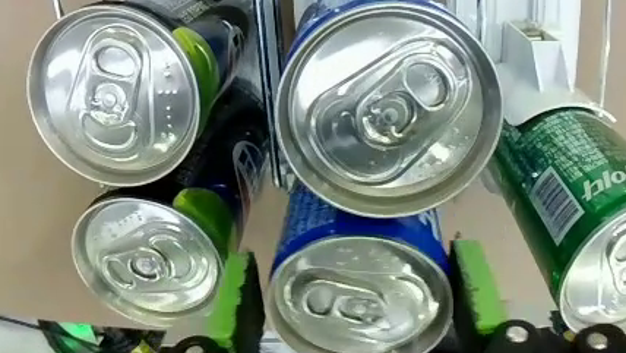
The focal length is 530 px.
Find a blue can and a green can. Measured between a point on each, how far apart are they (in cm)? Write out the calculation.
Blue can: at (360, 295), depth ≈ 12.8 cm
Green can: at (616, 240), depth ≈ 12.8 cm
Difference in the image plane ≈ 7.3 cm
Depth difference = 12.8 - 12.8 = 0.0 cm
Total distance = √(difference in the image plane² + depth difference²) = √(7.3² + 0.0²) = 7.3 cm
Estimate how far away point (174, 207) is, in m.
0.152
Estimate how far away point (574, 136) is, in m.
0.167
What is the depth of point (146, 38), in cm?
13.1
